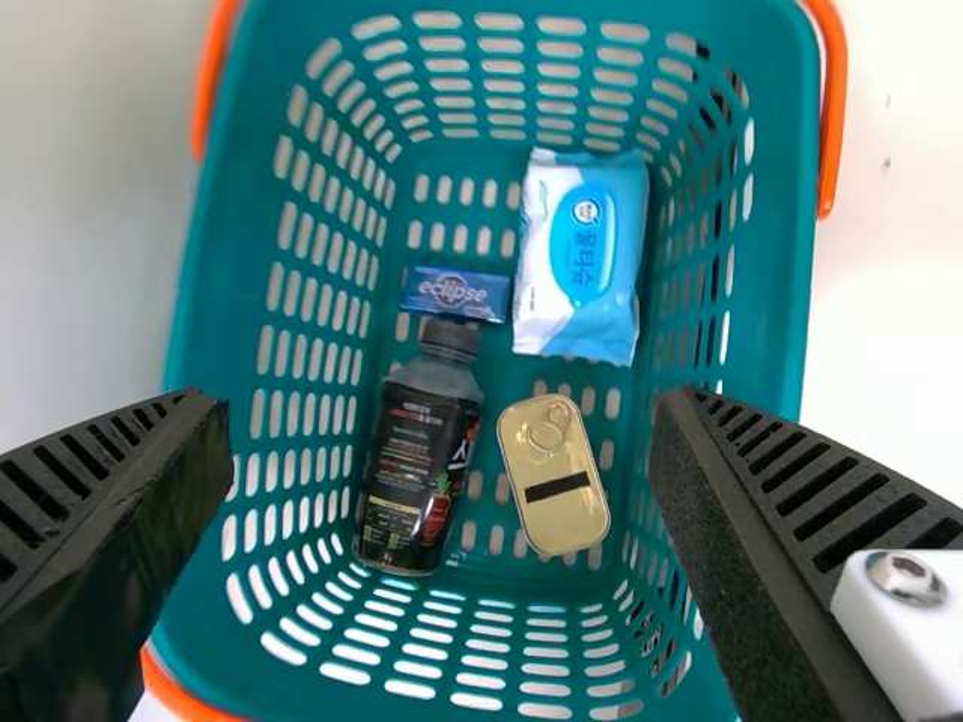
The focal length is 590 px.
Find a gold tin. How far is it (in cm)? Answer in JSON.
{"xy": [554, 474], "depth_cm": 38.0}
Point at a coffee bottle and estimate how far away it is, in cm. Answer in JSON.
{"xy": [419, 474], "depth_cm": 36.8}
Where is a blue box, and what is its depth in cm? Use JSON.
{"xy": [456, 294], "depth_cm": 42.1}
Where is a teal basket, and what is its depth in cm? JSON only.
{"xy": [218, 301], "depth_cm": 26.2}
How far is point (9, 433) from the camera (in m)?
0.28
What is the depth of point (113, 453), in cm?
9.3
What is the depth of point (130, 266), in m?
0.32
